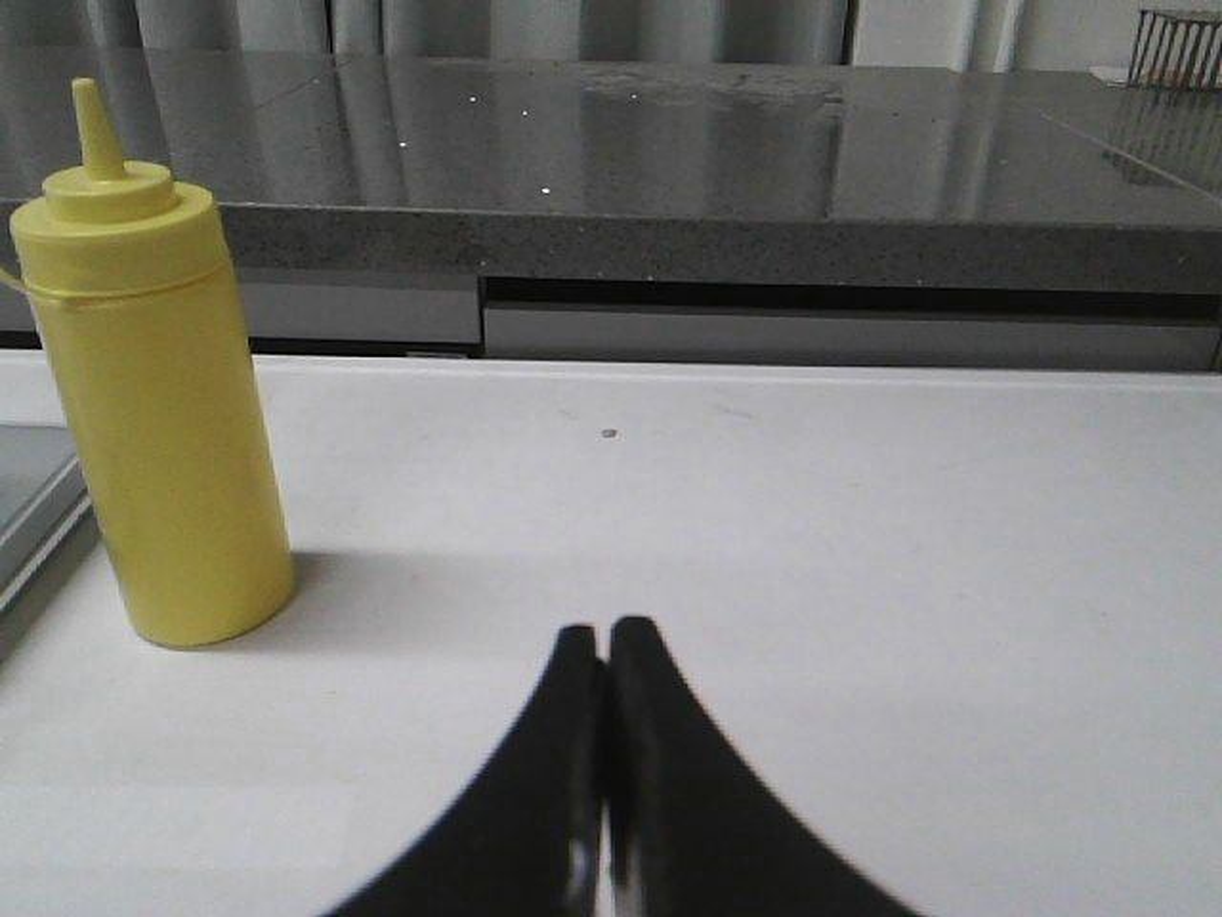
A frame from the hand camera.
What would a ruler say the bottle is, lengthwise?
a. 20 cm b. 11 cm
a
